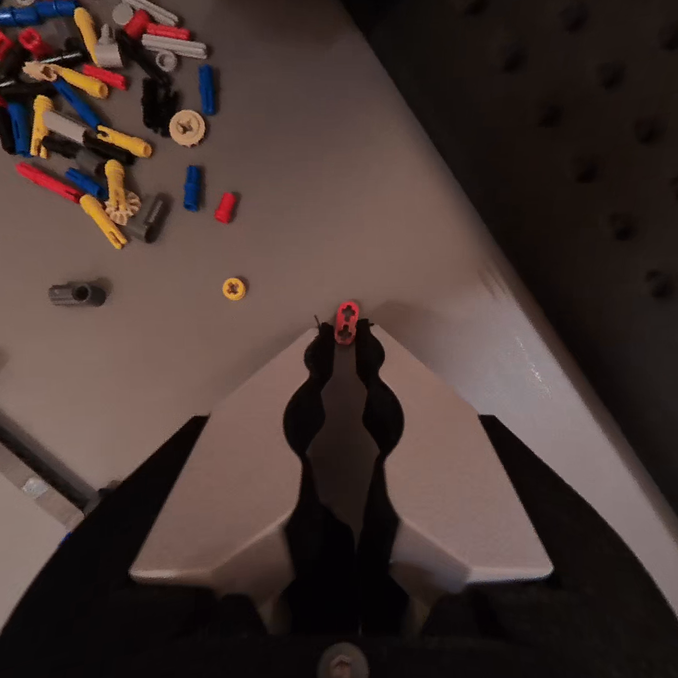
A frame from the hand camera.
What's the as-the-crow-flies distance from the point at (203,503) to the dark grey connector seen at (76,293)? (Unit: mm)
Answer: 113 mm
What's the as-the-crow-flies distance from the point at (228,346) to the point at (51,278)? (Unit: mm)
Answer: 70 mm
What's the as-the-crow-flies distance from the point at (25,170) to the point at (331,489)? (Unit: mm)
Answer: 158 mm
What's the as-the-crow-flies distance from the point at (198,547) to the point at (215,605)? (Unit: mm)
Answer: 10 mm
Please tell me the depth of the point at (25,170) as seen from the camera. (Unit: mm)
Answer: 160 mm
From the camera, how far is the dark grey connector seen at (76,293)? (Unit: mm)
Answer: 153 mm
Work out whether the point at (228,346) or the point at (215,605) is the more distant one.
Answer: the point at (228,346)
